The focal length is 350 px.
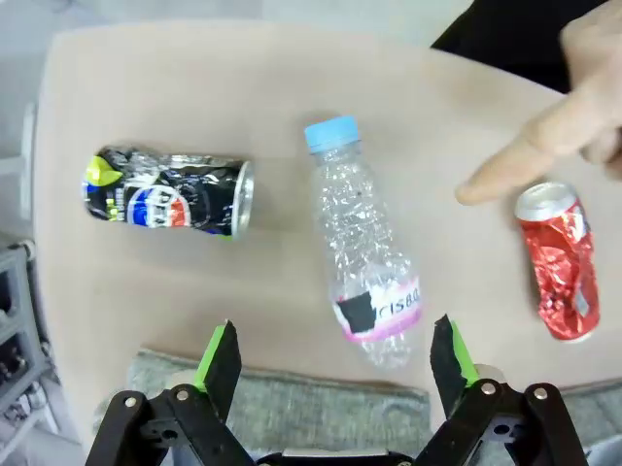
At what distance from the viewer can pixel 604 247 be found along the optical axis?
252mm

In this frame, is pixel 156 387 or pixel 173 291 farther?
pixel 173 291

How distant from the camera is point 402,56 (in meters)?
0.218

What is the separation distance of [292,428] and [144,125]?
9.60 inches

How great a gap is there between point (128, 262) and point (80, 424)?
246 mm

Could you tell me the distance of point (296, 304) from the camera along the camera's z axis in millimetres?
263

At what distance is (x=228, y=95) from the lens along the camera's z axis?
22.5 cm

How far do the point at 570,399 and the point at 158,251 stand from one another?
0.432 meters

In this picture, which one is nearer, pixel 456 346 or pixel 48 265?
pixel 456 346

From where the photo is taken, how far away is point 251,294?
0.262 m

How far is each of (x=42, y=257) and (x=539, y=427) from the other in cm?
36.3

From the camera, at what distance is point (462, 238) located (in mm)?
250

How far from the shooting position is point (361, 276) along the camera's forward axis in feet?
0.692

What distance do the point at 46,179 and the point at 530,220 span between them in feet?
1.254

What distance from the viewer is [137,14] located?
938 mm

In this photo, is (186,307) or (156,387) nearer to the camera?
(156,387)

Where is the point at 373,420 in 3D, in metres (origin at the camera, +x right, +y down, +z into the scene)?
(0.045, 0.141, 0.246)

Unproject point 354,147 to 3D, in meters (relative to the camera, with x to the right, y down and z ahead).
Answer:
(0.023, -0.053, 0.200)

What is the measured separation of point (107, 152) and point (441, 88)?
233mm

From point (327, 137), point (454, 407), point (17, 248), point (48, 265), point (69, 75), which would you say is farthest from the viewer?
point (17, 248)

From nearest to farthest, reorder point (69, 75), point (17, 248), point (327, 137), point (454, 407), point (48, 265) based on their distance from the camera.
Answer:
1. point (454, 407)
2. point (327, 137)
3. point (69, 75)
4. point (48, 265)
5. point (17, 248)

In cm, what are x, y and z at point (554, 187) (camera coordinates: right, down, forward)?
(17.7, -3.8, 21.7)

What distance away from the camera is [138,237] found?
250mm
